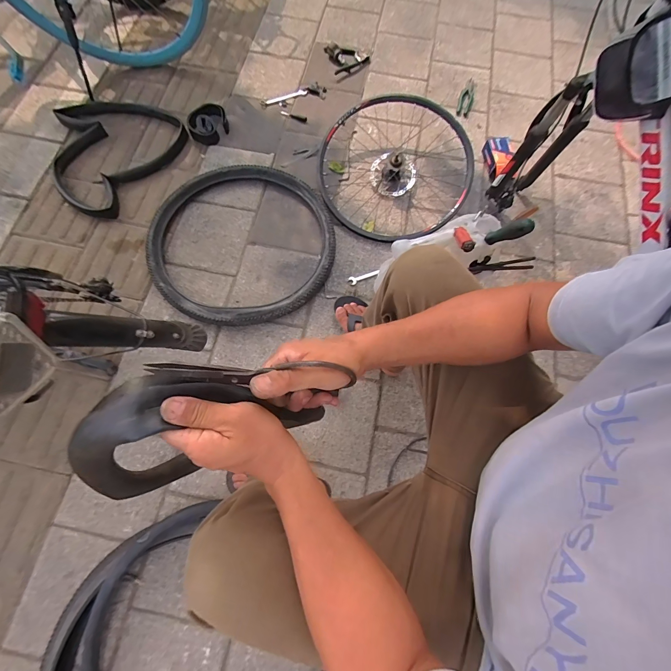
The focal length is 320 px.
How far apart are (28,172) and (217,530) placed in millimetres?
1367

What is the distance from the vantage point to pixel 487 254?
706 mm

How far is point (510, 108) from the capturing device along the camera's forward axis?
1175 millimetres

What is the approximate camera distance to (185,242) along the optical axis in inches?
40.71

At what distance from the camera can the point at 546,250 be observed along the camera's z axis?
3.462ft

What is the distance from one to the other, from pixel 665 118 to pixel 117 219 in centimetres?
140.5

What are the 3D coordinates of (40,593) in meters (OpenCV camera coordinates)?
(-0.670, 0.586, 0.732)

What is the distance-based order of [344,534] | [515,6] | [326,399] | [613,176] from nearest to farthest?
1. [344,534]
2. [326,399]
3. [613,176]
4. [515,6]

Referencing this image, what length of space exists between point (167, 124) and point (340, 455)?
126.0cm

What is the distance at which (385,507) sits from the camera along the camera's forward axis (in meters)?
0.422

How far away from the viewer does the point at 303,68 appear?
1248mm

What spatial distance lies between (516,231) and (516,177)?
58.1 cm

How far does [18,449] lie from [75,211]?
2.354ft

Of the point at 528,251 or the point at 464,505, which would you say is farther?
the point at 528,251

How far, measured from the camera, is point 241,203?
1093 mm

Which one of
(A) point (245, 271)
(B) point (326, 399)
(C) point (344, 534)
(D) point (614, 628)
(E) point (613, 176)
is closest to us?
(D) point (614, 628)

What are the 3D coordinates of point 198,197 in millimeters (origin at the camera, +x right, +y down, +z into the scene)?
(-455, -457, 1067)

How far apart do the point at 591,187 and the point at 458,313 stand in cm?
113.7

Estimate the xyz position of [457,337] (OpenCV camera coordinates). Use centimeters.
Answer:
(14.4, 0.2, 38.0)

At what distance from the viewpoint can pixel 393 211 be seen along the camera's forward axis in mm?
1080

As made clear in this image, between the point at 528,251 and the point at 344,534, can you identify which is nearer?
the point at 344,534

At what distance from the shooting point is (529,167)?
39.82 inches

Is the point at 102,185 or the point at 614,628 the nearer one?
the point at 614,628
